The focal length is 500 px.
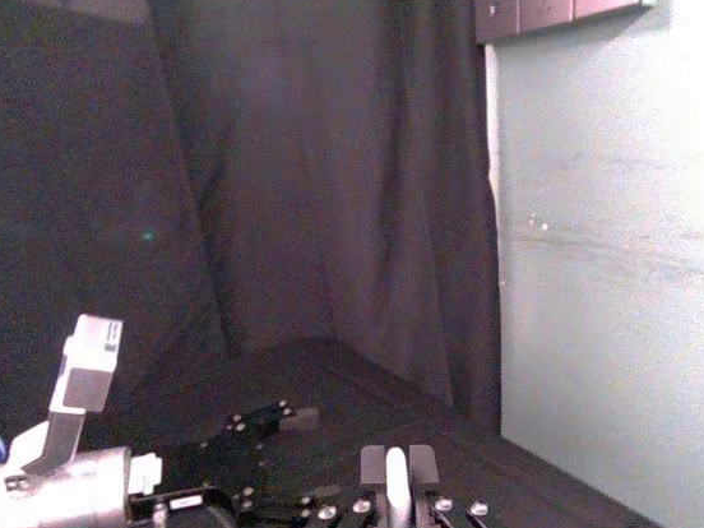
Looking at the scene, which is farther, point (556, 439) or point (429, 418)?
point (556, 439)

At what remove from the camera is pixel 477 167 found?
0.840 metres

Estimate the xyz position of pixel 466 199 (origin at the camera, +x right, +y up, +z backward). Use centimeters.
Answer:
(19.5, 11.0, -85.5)

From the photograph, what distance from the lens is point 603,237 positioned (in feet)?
2.398

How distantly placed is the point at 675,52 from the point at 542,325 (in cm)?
45.0

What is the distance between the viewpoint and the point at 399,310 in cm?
92.4

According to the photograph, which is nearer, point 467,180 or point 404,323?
point 467,180

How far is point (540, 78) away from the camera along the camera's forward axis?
0.761 meters

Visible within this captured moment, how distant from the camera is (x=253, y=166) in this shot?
0.784 m

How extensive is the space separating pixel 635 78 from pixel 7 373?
0.944 metres

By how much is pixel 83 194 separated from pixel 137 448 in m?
0.347

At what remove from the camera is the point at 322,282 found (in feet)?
2.914

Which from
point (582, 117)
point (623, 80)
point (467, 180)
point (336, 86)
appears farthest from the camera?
point (467, 180)

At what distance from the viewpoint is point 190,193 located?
751mm

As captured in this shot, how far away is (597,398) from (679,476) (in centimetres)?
14.9

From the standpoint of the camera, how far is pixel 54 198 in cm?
67.8

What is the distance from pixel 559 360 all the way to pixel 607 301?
0.148m

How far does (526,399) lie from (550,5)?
656 mm

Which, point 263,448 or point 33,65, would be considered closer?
point 263,448

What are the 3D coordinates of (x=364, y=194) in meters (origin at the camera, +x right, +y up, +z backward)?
(0.021, 0.117, -0.849)

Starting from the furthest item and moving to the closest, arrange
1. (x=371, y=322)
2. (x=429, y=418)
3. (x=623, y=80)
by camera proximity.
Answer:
(x=371, y=322), (x=623, y=80), (x=429, y=418)

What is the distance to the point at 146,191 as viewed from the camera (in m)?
0.723

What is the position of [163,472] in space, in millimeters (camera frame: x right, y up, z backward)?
(-138, -154, -367)
